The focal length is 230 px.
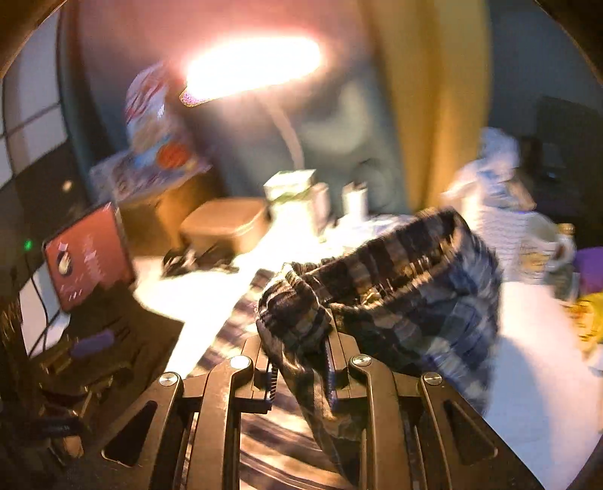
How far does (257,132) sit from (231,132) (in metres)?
0.056

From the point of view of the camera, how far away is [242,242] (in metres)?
0.385

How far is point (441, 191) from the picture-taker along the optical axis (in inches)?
11.97

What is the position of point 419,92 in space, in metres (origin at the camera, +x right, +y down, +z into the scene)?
(0.160, -0.218, 0.214)

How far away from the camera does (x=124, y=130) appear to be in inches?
16.48

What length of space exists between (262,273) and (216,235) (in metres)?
0.122

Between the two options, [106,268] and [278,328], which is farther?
[106,268]

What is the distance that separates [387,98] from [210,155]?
0.371m

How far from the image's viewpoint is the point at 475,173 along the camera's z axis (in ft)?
0.741

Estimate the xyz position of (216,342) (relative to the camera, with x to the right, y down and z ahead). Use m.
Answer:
(-0.098, 0.103, 0.256)

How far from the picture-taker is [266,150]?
1.215ft

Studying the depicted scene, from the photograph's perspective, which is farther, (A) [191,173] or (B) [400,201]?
(A) [191,173]

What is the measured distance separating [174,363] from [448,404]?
0.296 m

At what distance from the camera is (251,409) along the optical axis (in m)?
0.065

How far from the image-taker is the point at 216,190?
1.661 feet

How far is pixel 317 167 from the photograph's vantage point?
0.362 meters

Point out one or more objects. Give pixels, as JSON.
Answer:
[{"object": "white basket", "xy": [498, 226]}]

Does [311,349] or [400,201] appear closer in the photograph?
[311,349]
